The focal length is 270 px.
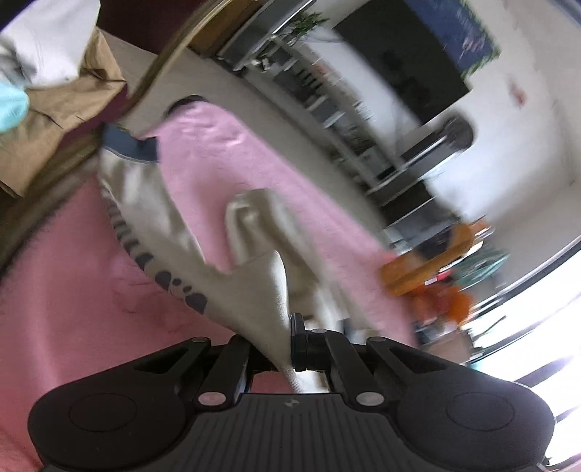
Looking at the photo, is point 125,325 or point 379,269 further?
point 379,269

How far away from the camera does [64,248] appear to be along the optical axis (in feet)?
0.57

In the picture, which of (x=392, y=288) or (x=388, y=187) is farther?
(x=388, y=187)

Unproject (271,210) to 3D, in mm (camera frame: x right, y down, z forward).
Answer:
(-30, -62, 392)

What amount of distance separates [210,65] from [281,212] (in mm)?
2019

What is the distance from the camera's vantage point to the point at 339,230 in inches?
24.14

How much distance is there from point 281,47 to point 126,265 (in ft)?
7.25

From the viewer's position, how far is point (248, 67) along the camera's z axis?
1804mm

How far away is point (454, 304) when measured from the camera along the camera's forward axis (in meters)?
0.64

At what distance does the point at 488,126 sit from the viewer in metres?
2.06

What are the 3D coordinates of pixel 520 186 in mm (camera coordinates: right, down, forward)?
(2946, -861, 2486)

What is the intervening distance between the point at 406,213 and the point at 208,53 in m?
2.22

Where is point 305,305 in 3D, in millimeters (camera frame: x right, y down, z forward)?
(15, 64, 326)

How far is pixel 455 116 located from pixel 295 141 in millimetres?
1639

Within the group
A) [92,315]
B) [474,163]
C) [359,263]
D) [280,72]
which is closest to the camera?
[92,315]

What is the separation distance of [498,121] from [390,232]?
180.0cm

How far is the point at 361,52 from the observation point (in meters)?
1.73

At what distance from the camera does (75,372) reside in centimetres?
13.7

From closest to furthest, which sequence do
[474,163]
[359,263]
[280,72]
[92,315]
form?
[92,315] → [359,263] → [280,72] → [474,163]

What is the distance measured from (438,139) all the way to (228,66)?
1.99m

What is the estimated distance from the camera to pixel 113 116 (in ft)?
0.84

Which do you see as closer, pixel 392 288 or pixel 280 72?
pixel 392 288

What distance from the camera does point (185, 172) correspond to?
339mm
